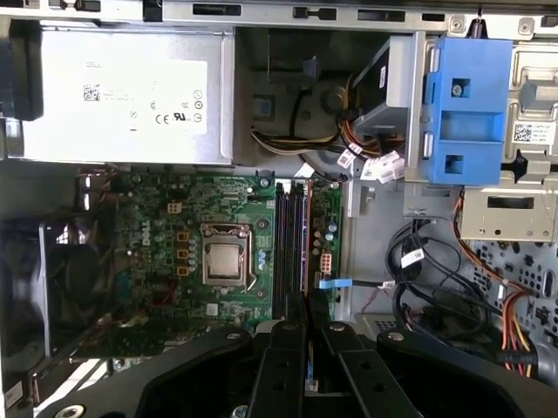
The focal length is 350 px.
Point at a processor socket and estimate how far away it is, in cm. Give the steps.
Position in the image: (225, 241)
Edge pixels: (226, 224), (226, 286)
Size in pixels = 286 - 224 = 62 px
True size ≈ 6.5 cm
Depth = focal length × true size / size in pixels = 350 × 6.5 / 62 = 36.7 cm
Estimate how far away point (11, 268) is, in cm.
21.8
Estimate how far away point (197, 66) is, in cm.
20.4
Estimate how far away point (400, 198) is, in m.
0.374
